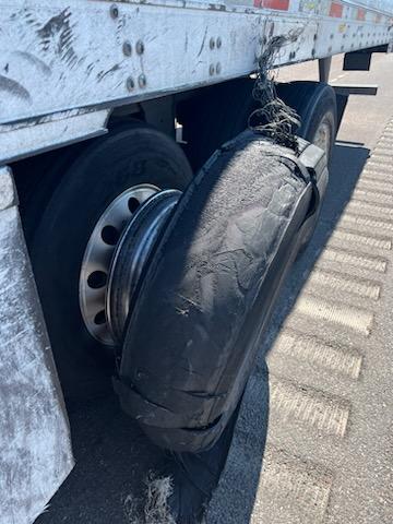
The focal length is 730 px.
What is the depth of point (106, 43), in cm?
199.8
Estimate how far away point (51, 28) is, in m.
1.847
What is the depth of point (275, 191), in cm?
235.9
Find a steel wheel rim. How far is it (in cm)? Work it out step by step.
Pixel: (104, 258)
Edge pixels: (88, 332), (127, 189)
Span in the image = √((127 − 88)² + (332 − 189)²) = 148 px
True span ≈ 51.0 cm
Depth = focal length × true span ÷ span in the image = 730 × 51.0 ÷ 148 = 251.6 cm
